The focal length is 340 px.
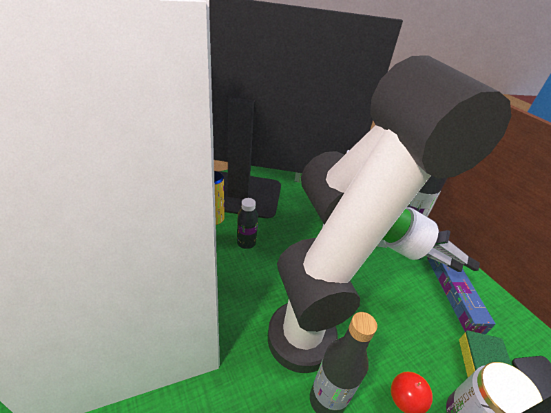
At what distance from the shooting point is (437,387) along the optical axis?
582 mm

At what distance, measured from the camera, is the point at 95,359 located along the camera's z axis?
431 mm

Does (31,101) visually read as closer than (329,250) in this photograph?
Yes

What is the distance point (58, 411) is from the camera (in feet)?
1.56

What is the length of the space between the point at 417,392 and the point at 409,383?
0.02 meters

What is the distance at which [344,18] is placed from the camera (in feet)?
2.08

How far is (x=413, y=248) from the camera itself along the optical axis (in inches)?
22.52

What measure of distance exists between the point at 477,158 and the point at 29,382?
58.4 centimetres

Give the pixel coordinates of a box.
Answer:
(463, 299)

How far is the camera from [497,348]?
61.1 centimetres

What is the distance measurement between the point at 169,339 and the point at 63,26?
39.1 centimetres

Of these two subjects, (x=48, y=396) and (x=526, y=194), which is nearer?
(x=48, y=396)

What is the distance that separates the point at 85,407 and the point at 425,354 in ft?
1.89

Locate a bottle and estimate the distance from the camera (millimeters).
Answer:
(343, 367), 435 millimeters

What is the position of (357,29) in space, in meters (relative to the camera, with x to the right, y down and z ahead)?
(0.157, -0.340, 0.643)

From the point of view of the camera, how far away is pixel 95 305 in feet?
1.21

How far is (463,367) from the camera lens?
0.61 m

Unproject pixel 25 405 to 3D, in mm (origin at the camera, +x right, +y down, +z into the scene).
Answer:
(-328, 261, 439)

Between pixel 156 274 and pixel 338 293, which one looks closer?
pixel 156 274
